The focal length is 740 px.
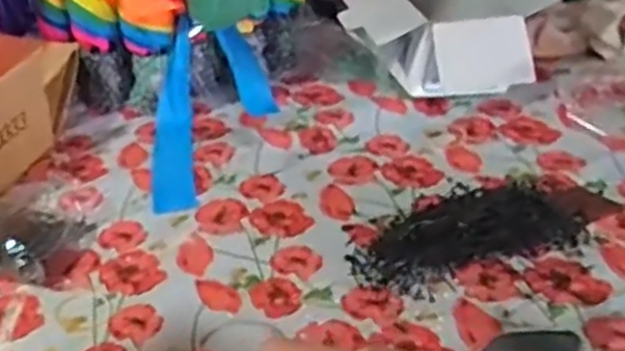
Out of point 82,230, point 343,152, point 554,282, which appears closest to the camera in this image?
point 554,282

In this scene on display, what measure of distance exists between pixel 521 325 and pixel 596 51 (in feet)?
1.43

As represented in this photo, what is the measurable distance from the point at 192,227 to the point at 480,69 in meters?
0.35

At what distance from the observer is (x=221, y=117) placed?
77.0 cm

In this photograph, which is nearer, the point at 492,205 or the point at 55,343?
the point at 55,343

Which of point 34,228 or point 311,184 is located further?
point 311,184

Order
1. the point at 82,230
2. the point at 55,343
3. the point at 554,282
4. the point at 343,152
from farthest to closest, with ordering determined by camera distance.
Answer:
1. the point at 343,152
2. the point at 82,230
3. the point at 554,282
4. the point at 55,343

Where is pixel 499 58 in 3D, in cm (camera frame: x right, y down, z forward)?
(18.0, -11.4, 77.1)

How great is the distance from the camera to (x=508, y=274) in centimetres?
55.1

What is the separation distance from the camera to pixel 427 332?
1.656 ft

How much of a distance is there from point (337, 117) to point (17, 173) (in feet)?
1.03

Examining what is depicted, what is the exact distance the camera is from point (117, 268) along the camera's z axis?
1.851ft

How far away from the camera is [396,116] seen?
0.76m

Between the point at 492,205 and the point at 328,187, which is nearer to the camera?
the point at 492,205

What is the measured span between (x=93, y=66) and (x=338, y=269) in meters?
0.37

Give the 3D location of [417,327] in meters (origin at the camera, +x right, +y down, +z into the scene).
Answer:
(0.068, 0.102, 0.508)

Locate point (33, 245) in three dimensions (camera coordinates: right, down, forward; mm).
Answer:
(-212, 53, 540)

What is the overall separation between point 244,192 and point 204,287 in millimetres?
131

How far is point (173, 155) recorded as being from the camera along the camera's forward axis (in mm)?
696

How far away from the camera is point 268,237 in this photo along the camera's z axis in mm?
596

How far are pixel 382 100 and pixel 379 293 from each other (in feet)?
1.00

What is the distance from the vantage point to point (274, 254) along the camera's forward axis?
57.7 centimetres

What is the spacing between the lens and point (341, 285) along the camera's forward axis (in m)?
0.54
